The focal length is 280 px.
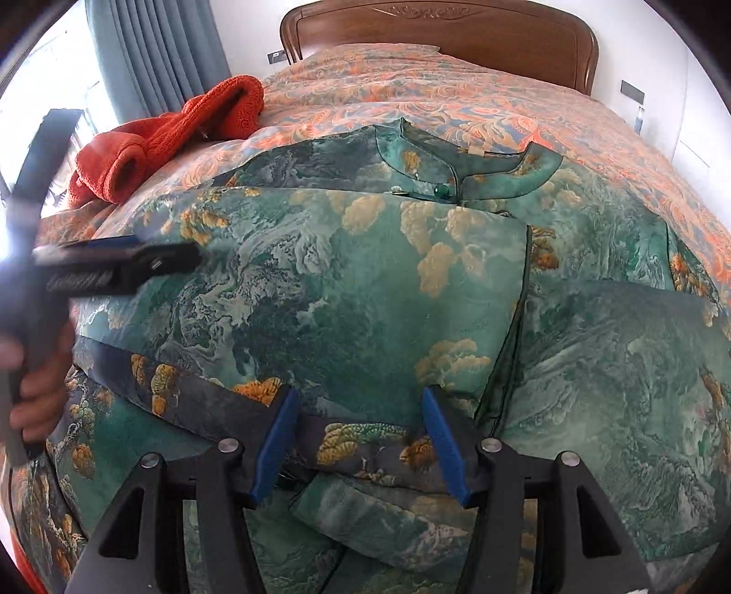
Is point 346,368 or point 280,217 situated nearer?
point 346,368

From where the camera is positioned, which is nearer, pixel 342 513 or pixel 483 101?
pixel 342 513

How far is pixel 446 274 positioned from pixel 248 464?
98 millimetres

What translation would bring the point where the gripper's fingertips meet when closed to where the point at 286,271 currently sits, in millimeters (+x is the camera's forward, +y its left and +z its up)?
(0, 35, 57)

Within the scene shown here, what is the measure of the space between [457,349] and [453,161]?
163 mm

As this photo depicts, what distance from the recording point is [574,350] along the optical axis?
0.097 metres

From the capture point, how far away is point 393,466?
0.291 feet

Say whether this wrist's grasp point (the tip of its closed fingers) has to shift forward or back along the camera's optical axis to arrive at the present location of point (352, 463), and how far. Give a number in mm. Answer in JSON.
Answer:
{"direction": "back", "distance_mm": 39}

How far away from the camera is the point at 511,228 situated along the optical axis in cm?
11.5

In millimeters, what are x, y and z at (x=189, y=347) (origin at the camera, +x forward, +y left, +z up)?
(123, 86, -17)

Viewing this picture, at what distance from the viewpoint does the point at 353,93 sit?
0.483 metres

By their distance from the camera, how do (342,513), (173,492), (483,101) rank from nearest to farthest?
1. (173,492)
2. (342,513)
3. (483,101)

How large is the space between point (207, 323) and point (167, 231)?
0.342ft

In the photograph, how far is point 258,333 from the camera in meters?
0.121

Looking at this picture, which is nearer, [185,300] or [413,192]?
[185,300]

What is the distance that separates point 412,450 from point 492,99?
0.680 meters

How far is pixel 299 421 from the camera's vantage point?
0.331ft

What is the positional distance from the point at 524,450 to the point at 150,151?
625 mm

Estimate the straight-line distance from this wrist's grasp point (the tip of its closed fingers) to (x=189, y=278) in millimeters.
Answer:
117

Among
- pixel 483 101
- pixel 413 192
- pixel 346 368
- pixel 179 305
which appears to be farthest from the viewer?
pixel 483 101

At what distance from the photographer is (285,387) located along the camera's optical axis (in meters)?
0.098

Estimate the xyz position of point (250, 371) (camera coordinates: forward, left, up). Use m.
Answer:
(0.115, 0.047, -0.025)

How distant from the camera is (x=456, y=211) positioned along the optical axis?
122 mm

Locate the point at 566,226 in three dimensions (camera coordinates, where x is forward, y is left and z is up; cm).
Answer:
(13.9, -13.4, 5.7)

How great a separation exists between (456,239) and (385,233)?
0.105 feet

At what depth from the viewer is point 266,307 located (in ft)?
0.409

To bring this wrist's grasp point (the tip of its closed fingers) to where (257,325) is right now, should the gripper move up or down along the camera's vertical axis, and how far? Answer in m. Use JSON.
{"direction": "up", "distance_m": 0.031}
